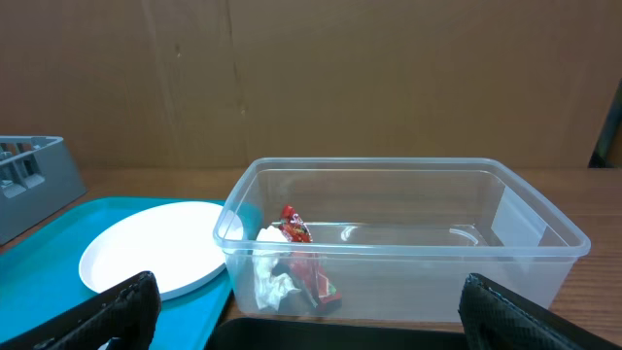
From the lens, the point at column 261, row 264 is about 275 mm away.
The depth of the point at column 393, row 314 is 294 mm.
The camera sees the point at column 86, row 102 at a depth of 608 mm.
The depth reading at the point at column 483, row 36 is 505 mm.
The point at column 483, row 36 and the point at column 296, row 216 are 423 mm apart.
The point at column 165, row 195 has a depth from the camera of 547 mm.
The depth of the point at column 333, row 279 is 274 mm.
